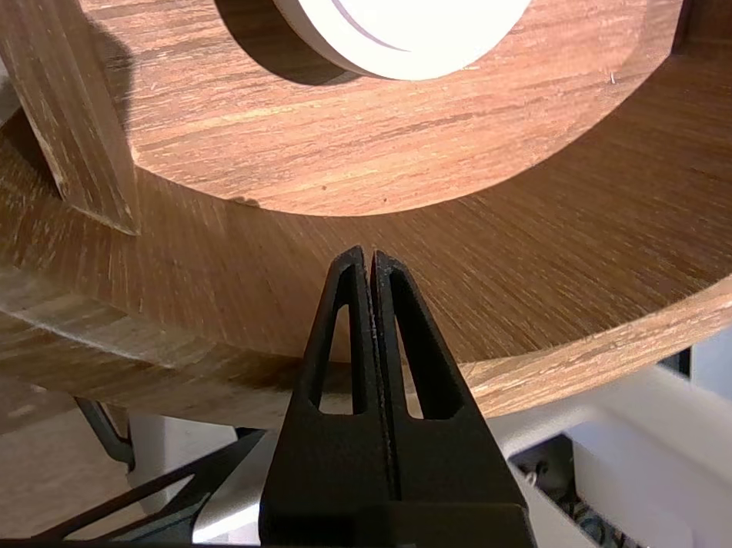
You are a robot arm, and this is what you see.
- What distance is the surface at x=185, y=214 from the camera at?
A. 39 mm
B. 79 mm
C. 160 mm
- C. 160 mm
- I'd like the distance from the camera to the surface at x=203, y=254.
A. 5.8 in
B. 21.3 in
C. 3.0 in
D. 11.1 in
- A. 5.8 in
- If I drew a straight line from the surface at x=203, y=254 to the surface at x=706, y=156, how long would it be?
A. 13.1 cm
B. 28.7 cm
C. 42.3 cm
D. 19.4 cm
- D. 19.4 cm
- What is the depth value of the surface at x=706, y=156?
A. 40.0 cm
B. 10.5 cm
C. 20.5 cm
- C. 20.5 cm
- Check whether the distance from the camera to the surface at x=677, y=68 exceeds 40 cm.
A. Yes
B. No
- B. No
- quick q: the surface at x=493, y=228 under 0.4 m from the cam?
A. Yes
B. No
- A. Yes
